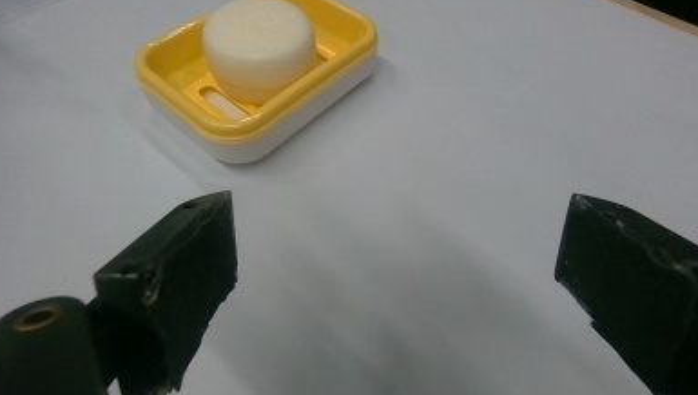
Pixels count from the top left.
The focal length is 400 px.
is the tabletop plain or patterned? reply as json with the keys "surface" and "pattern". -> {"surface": "tabletop", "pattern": "plain"}
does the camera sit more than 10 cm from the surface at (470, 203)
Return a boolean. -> true
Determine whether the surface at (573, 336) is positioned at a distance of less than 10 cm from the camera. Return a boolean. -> false
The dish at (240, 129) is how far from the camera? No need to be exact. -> 20 cm
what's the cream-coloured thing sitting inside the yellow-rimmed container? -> it looks like a bar of soap.
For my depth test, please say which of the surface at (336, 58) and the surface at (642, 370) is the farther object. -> the surface at (336, 58)
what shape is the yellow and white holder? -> it's a rectangle with rounded corners.
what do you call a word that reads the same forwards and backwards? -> it's called a palindrome.
